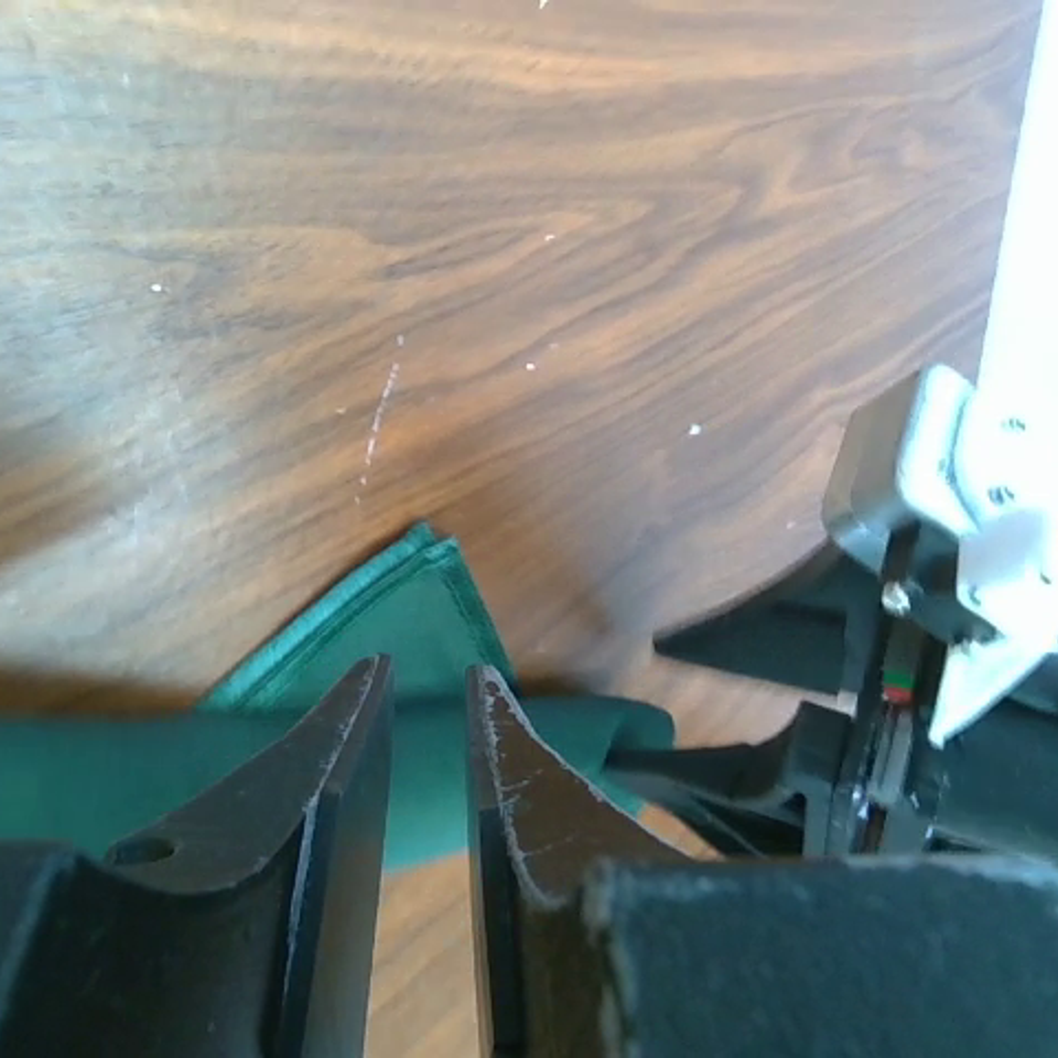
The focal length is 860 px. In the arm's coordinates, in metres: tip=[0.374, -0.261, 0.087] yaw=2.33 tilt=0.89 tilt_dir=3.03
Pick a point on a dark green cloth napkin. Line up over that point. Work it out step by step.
Dark green cloth napkin: at (80, 783)
Spot straight below the gripper: (211, 565)
Offset right in the picture ~ -0.042 m
Offset up in the picture ~ -0.031 m
Picture right, in the arm's axes = (cos(yaw), sin(yaw)) = (cos(2.33), sin(2.33)) = (-0.688, 0.725)
Picture up, in the arm's axes = (-sin(yaw), cos(yaw)) = (-0.725, -0.688)
Move = offset right * picture right + offset up * picture up = -0.042 * (-0.688, 0.725) + (-0.031) * (-0.725, -0.688) = (0.051, -0.009) m
Target = tip + move = (0.374, -0.261) + (0.051, -0.009) = (0.425, -0.270) m
Distance to move = sqrt(0.051**2 + (-0.009)**2) = 0.052 m
Lined up already (within 0.02 m)? 0.052 >= 0.02, so no
